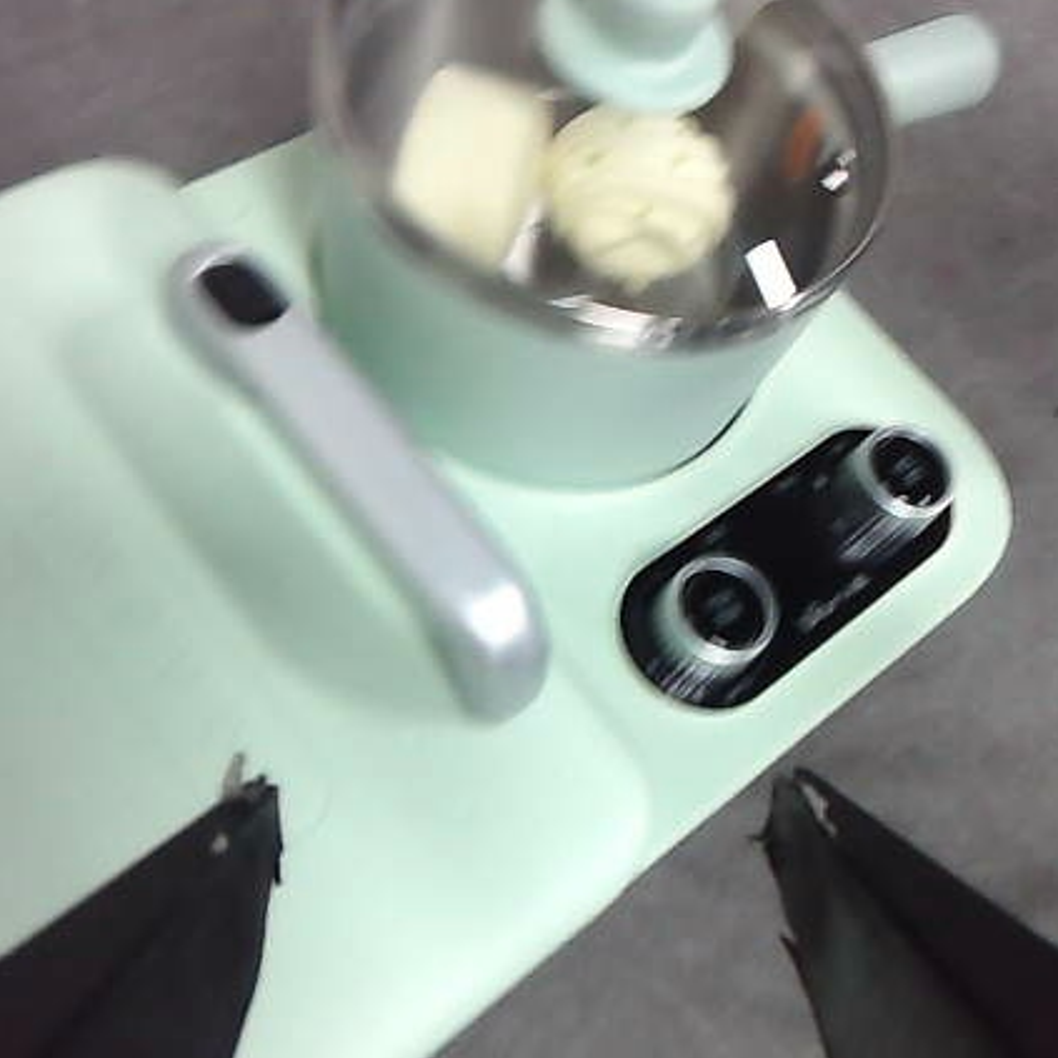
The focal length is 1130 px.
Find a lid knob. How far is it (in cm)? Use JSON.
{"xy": [631, 26], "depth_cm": 27.3}
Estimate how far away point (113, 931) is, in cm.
8.8
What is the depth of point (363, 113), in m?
0.313
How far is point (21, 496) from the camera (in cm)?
28.4
